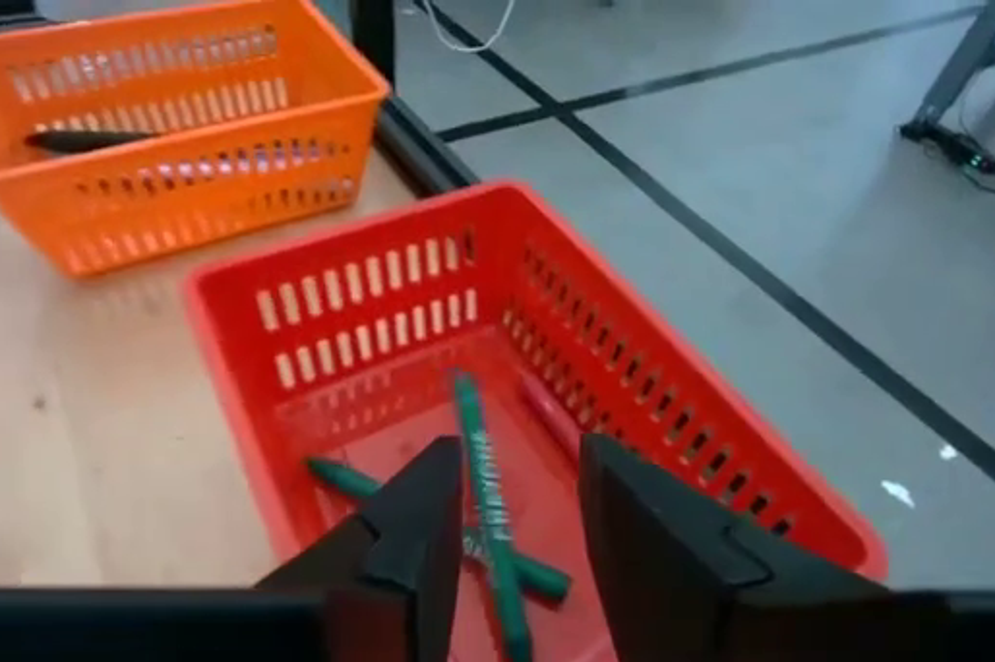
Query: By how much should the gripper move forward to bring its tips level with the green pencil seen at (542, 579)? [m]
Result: The gripper's remaining advance to be level with the green pencil seen at (542, 579) is 0.045 m.
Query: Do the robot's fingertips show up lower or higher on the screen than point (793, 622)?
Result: In the frame, the robot's fingertips appear higher than point (793, 622).
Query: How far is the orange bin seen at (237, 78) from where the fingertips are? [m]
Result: The straight-line distance between the gripper tips and the orange bin seen at (237, 78) is 0.288 m.
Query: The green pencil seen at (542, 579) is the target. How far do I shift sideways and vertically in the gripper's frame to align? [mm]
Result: To center the green pencil seen at (542, 579) on the tool axis, the gripper moves 13 mm right and 65 mm down.
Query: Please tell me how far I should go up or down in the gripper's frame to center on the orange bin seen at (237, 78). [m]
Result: The up/down offset of the orange bin seen at (237, 78) from the tool axis, in the gripper's own frame, is 0.075 m up.
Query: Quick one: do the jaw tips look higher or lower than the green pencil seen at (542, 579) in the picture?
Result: The jaw tips are higher in the picture.
